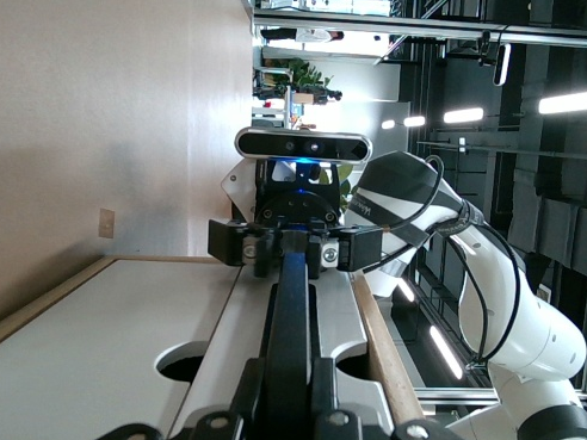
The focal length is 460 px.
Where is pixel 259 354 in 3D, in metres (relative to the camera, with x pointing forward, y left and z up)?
(0.223, 0.016, -0.064)

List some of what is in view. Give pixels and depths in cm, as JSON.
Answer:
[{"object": "bar", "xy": [290, 302], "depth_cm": 18.3}]

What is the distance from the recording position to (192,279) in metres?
0.331

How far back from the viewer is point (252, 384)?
143 millimetres

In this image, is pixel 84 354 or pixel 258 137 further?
pixel 258 137

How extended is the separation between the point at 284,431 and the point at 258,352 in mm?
101

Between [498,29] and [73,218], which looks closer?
[73,218]

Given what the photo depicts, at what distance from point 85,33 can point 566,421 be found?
0.616 meters

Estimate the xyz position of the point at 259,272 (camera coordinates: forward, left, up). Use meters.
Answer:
(0.296, 0.021, -0.033)

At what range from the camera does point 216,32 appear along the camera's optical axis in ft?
2.698

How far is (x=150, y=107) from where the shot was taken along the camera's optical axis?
0.483 meters

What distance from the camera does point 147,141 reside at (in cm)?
47.8

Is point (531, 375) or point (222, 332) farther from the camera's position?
point (531, 375)

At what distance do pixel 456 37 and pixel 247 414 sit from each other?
1.359 meters

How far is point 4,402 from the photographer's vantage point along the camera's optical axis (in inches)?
7.54

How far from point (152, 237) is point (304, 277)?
1.094 feet

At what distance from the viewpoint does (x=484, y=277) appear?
1.701ft

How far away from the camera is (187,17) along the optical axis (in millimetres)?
622
